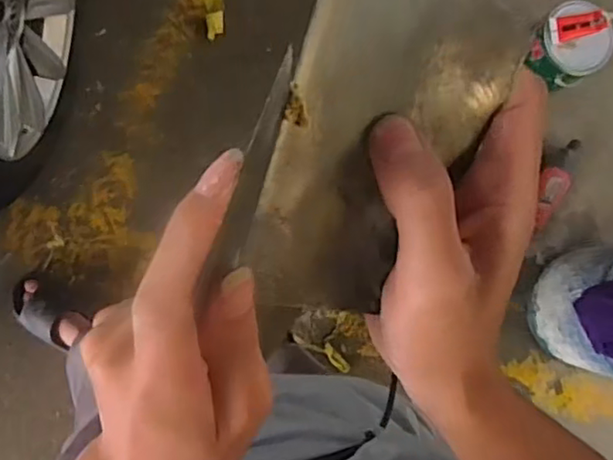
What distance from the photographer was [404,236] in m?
0.204

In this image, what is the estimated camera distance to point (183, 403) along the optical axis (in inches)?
7.20

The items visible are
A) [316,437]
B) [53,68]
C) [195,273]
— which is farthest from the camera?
[53,68]

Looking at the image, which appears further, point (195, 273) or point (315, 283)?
point (315, 283)

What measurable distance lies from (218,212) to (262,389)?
76mm

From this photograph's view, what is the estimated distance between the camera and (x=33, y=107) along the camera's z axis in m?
1.125

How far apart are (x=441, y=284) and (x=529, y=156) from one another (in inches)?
2.20

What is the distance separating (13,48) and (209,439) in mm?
1009

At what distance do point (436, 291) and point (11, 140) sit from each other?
3.344 feet

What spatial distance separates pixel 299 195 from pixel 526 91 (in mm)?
84

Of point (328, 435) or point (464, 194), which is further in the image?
point (328, 435)

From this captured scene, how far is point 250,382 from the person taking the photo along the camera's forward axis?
0.669 ft

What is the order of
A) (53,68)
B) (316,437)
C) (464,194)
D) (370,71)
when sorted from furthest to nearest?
(53,68)
(316,437)
(464,194)
(370,71)

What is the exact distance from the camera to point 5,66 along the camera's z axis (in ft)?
3.289

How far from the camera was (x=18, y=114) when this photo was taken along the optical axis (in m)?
1.067

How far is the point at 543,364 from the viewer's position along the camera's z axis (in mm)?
1455

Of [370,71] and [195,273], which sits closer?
[195,273]

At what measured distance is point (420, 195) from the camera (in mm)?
198

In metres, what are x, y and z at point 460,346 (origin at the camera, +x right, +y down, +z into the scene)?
(0.055, 0.042, 0.222)

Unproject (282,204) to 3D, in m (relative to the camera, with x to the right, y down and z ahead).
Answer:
(-0.008, -0.008, 0.208)

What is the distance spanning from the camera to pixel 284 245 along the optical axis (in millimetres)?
214

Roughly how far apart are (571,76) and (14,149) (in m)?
1.137

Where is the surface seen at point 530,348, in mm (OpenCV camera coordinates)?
(521, 280, 1452)
